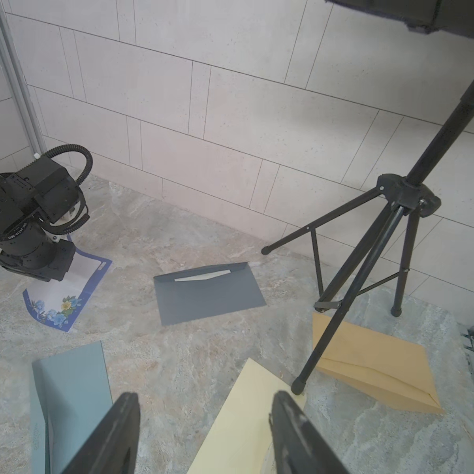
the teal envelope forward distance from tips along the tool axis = 21.2 cm
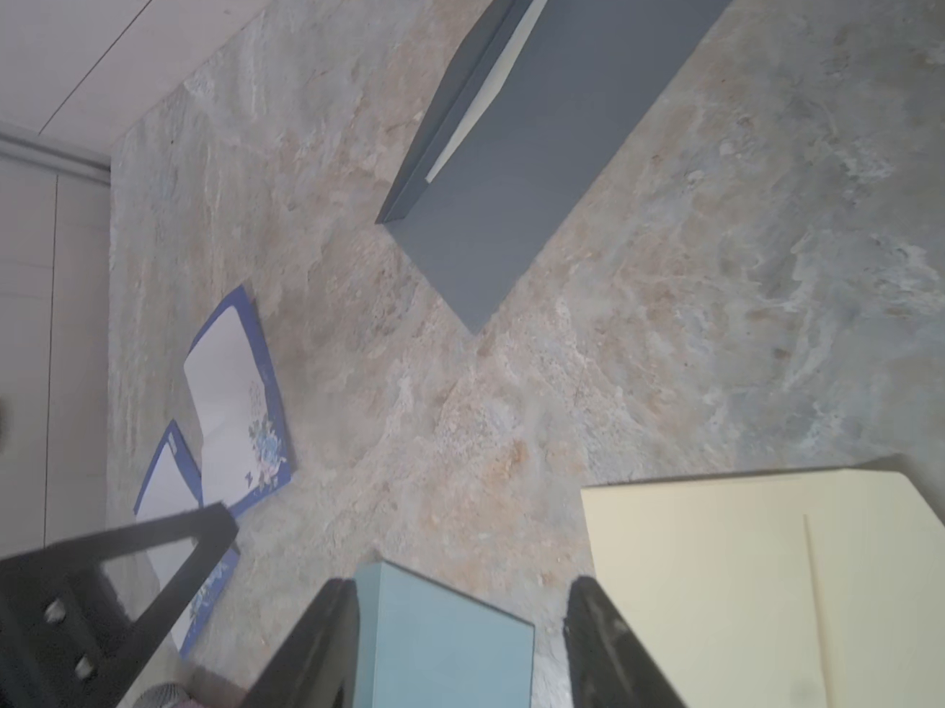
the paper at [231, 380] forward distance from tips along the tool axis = 31.1 cm
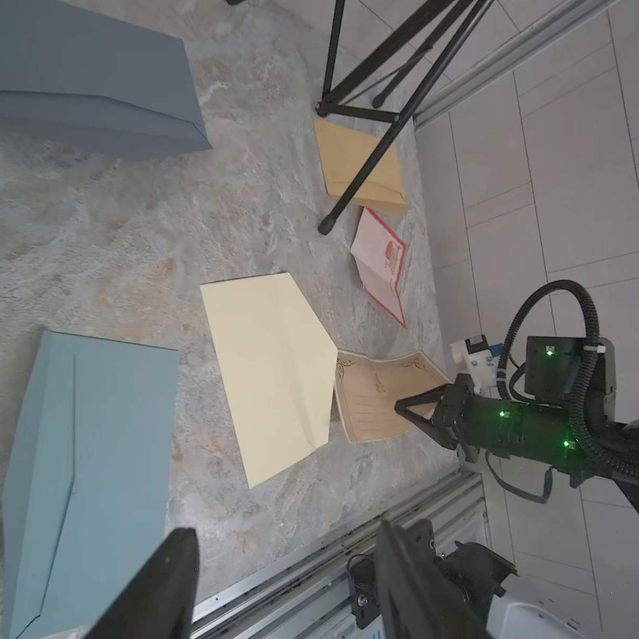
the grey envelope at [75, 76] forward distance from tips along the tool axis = 33.4 cm
